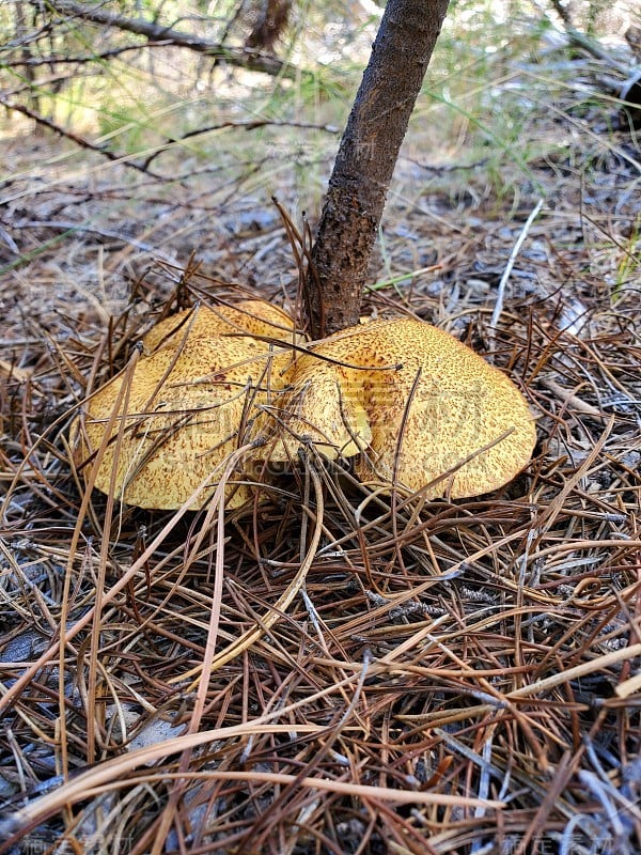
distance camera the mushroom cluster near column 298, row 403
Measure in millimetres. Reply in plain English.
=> Measured from the camera, the mushroom cluster near column 298, row 403 is 257mm away.
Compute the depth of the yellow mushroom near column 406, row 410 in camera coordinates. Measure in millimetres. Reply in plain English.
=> The z-distance from the camera to the yellow mushroom near column 406, row 410 is 248mm.
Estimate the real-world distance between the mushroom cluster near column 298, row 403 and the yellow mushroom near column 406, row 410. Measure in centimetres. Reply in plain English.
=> The Euclidean distance from the mushroom cluster near column 298, row 403 to the yellow mushroom near column 406, row 410 measures 3.8cm.
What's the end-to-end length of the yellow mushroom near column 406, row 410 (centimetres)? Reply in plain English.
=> The real-world length of the yellow mushroom near column 406, row 410 comes to approximately 9.0cm.
